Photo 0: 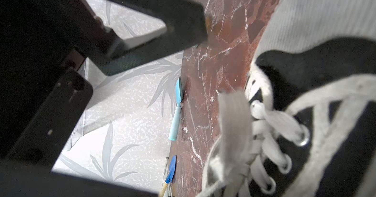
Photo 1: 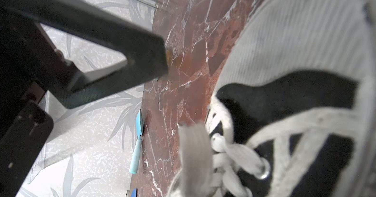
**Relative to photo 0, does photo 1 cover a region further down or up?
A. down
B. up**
B. up

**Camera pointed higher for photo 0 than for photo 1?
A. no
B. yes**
A. no

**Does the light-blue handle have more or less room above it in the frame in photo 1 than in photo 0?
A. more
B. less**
A. more

